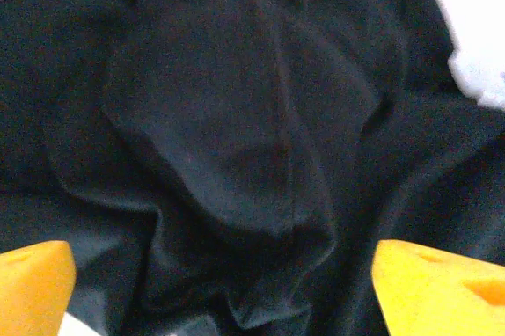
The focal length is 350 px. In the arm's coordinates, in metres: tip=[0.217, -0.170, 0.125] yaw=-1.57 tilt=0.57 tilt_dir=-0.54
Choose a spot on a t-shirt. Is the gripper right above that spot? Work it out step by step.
T-shirt: pixel (234, 110)
Going straight down, the gripper lands at: (171, 206)
Gap right in the picture ~ 0.027 m
Gap up in the picture ~ 0.046 m
Picture right, in the arm's axes = (cos(yaw), sin(yaw)) = (cos(-1.57), sin(-1.57)) = (0.001, -1.000)
Picture up, in the arm's axes = (-sin(yaw), cos(yaw)) = (1.000, 0.001)
Move = gap right * picture right + gap up * picture up = 0.027 * (0.001, -1.000) + 0.046 * (1.000, 0.001) = (0.046, -0.027) m
Goal = tip + move = (0.217, -0.170) + (0.046, -0.027) = (0.263, -0.197) m
Length of the move = sqrt(0.046**2 + (-0.027)**2) = 0.053 m
Lined up (within 0.02 m)? 0.053 >= 0.02, so no
